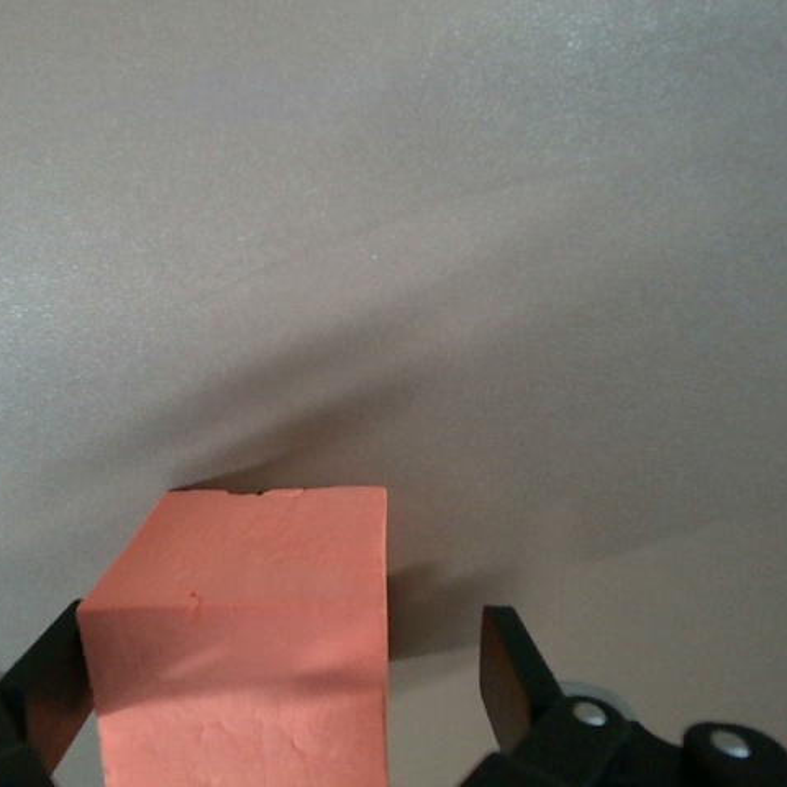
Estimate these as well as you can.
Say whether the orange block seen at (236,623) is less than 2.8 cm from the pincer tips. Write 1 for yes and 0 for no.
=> 0
